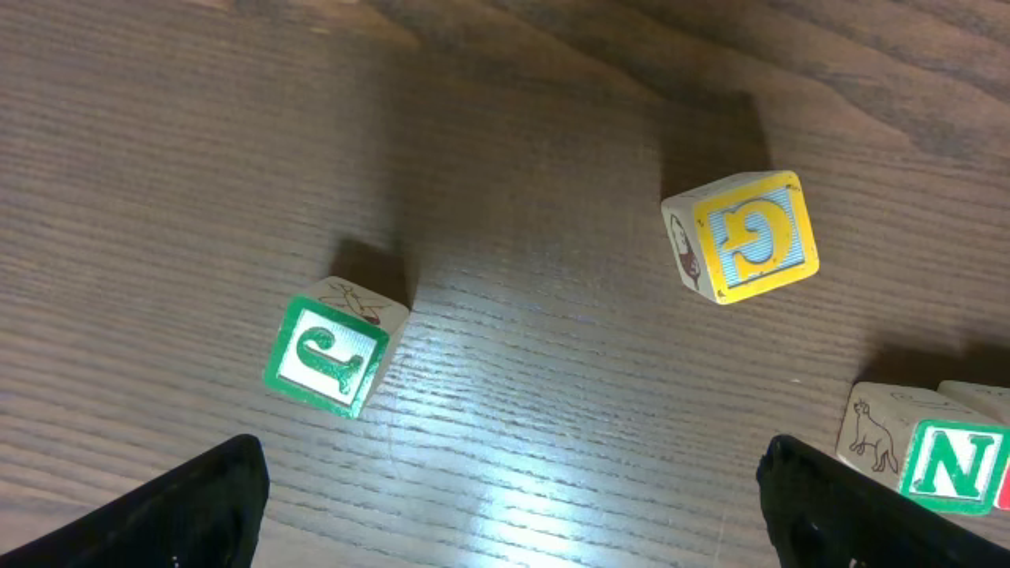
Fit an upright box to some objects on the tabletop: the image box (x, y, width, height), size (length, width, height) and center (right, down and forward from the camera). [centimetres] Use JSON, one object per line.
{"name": "wooden letter block", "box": [661, 170, 158, 135], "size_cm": [3.3, 3.2, 3.0], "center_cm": [6.7, -1.6, 15.3]}
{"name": "wooden letter block", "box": [265, 276, 144, 142], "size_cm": [3.3, 3.1, 3.1], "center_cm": [-4.9, 1.8, 16.1]}

